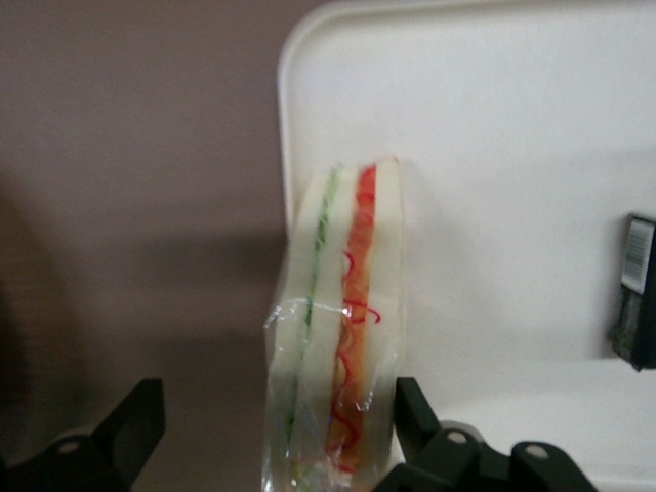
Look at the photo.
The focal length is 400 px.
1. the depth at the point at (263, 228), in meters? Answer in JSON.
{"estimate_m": 0.225}
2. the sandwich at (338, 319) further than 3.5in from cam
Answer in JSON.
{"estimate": true}
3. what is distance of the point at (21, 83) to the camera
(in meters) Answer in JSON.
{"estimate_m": 0.226}
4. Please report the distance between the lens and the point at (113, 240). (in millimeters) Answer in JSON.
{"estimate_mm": 240}
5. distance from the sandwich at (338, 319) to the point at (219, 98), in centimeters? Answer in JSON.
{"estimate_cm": 14.2}
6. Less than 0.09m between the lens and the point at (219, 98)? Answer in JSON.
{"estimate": false}
